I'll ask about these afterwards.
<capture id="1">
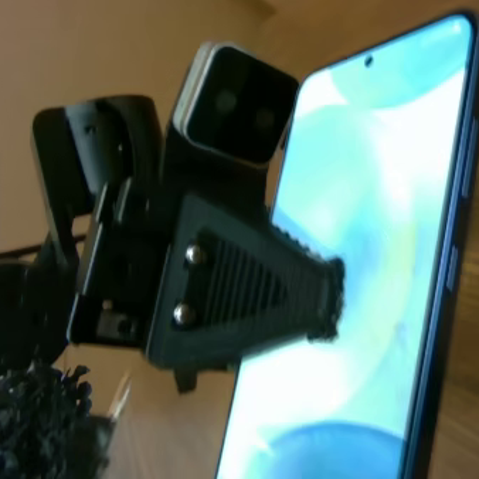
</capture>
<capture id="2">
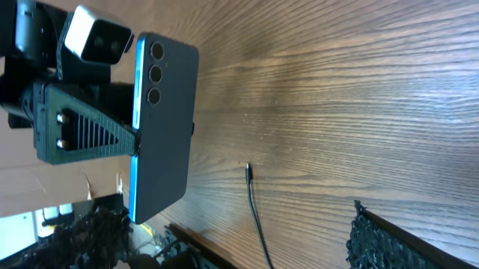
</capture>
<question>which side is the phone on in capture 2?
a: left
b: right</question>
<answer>a</answer>
